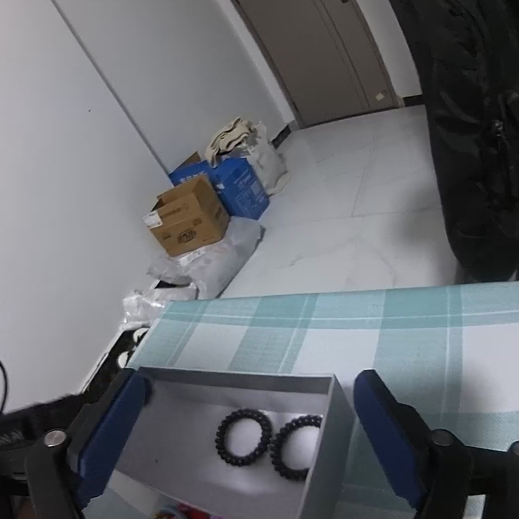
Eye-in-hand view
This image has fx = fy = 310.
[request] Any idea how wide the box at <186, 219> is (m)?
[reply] around 0.294 m
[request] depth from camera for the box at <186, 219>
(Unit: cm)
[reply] around 113.8 cm
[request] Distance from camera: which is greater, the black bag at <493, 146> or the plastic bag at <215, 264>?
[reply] the plastic bag
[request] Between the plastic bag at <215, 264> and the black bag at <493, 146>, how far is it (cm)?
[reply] around 98.4 cm
